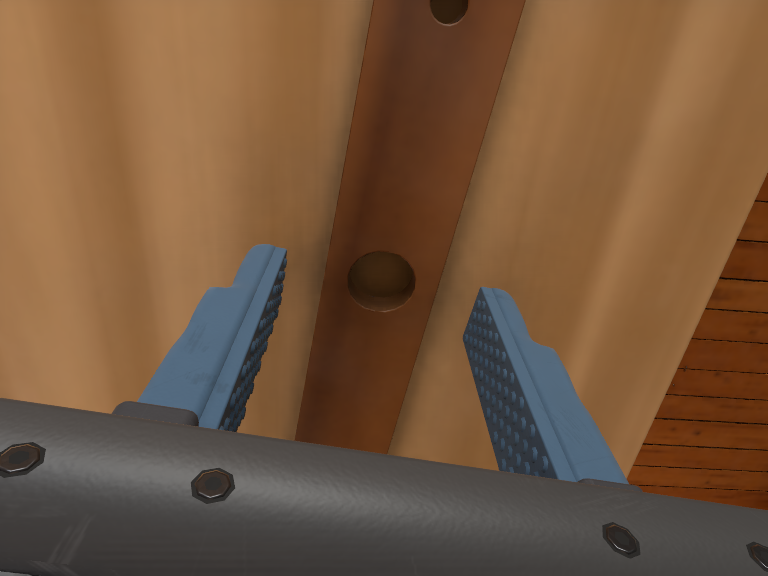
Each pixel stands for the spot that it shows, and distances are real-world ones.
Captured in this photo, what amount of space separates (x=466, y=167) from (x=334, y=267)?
5.2cm

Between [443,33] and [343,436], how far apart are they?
14.6 centimetres

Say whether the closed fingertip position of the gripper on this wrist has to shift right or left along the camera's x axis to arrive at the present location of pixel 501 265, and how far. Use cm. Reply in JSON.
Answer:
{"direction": "right", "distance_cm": 4.2}

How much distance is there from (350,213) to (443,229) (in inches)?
1.16

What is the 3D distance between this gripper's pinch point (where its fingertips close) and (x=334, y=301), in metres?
0.020

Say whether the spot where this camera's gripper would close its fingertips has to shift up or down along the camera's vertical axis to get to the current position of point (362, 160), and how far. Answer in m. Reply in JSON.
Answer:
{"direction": "up", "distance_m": 0.039}

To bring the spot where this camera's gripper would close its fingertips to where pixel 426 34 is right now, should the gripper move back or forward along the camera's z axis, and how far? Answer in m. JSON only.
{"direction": "back", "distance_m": 0.024}

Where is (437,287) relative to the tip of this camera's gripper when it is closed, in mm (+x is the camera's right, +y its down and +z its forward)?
(19, -2, 11)

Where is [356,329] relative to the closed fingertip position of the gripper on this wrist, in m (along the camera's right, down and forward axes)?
(-0.008, 0.012, 0.019)

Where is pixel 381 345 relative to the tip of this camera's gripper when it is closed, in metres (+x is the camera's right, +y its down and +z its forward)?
(0.001, 0.018, 0.022)

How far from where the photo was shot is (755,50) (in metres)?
0.141

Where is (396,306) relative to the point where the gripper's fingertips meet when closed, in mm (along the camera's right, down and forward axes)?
(6, 4, 16)

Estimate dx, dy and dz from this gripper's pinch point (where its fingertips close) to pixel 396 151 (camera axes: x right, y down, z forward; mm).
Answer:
(5, -42, -10)

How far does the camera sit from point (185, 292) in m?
0.175

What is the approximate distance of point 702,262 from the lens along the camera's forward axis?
173 millimetres

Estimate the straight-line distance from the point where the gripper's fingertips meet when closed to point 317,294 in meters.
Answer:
0.032

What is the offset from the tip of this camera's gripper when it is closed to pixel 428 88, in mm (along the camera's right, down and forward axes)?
(14, -57, -18)

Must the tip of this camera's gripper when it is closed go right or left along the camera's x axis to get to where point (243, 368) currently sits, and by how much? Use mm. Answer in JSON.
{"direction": "left", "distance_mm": 26}

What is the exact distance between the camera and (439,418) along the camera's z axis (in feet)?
0.673

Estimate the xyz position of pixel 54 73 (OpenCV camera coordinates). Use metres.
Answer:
(-0.094, -0.061, 0.140)
